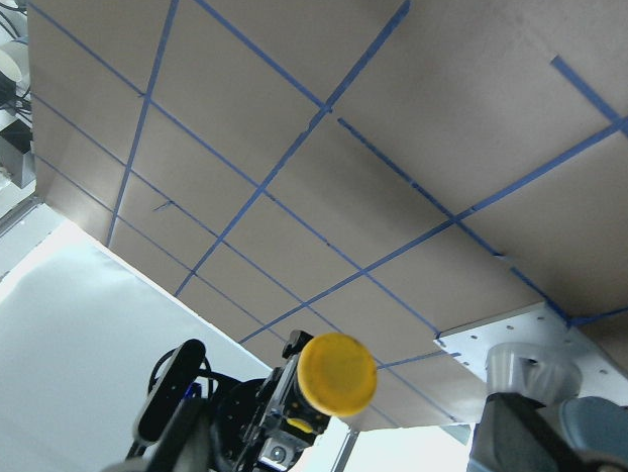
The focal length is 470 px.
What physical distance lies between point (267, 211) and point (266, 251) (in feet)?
0.427

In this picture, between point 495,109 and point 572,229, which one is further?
point 572,229

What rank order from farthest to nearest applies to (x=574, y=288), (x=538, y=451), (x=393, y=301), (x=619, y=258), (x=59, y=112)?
1. (x=59, y=112)
2. (x=393, y=301)
3. (x=574, y=288)
4. (x=619, y=258)
5. (x=538, y=451)

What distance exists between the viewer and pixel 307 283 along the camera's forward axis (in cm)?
98.9

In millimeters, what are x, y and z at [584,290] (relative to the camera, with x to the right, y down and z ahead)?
(376, 76, 653)

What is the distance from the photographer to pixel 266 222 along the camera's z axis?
89.5cm

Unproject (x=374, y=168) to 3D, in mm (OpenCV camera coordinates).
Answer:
(85, -96, 668)

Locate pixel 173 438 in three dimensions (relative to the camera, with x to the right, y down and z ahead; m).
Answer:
(-0.036, 0.052, 0.120)

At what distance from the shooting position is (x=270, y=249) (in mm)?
955

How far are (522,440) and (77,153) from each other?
110.3 centimetres

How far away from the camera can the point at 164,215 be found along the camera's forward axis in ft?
3.478

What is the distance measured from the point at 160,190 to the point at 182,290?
43.3 cm

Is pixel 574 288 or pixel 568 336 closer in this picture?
pixel 574 288

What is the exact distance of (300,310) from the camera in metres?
1.089

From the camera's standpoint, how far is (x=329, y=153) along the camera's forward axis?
27.01 inches

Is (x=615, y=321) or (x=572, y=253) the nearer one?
(x=572, y=253)

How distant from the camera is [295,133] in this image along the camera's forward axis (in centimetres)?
68.9

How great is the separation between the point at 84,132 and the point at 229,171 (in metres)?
0.358

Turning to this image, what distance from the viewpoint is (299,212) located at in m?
0.823

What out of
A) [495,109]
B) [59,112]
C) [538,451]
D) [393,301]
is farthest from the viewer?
[59,112]

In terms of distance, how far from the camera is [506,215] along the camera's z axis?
0.622 metres

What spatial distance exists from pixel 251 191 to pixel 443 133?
1.257 feet

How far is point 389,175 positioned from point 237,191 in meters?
0.316
